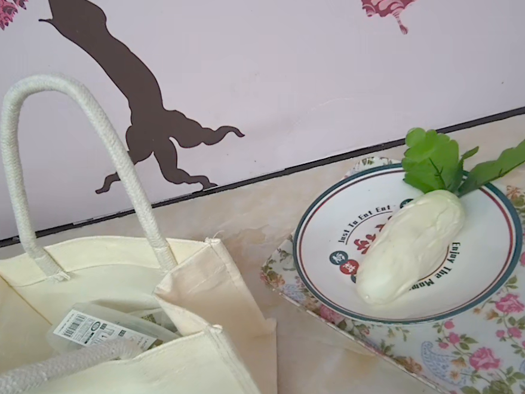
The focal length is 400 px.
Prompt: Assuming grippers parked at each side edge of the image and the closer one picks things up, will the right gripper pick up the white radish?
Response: yes

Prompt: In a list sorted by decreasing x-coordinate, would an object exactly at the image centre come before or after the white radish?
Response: after

